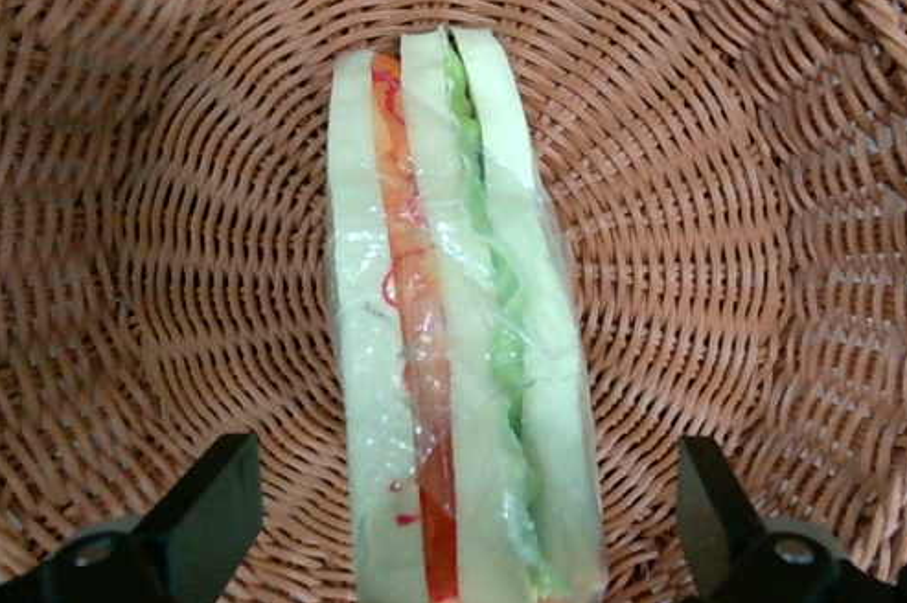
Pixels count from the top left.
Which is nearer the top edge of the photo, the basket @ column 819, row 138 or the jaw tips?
the basket @ column 819, row 138

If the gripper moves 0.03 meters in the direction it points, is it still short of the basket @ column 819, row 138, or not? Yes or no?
yes

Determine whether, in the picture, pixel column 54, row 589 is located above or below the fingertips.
below

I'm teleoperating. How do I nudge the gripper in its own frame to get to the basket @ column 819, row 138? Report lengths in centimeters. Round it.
right: 10 centimeters, up: 7 centimeters, forward: 5 centimeters

